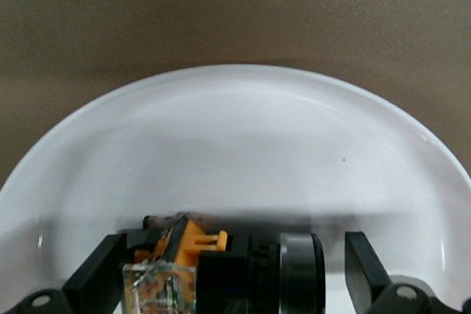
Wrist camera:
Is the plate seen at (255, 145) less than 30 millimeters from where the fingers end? nope
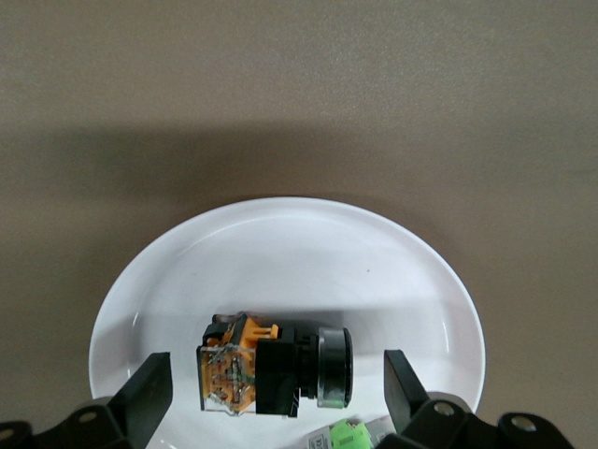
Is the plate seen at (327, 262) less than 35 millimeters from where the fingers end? nope
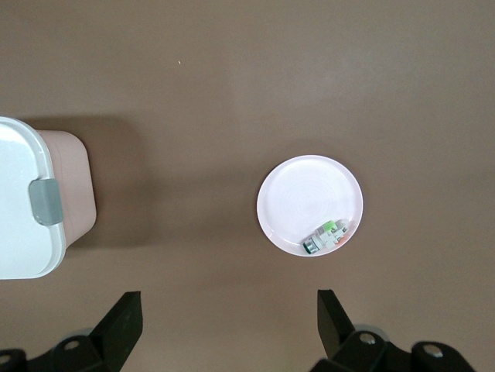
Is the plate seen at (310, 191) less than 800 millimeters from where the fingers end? yep
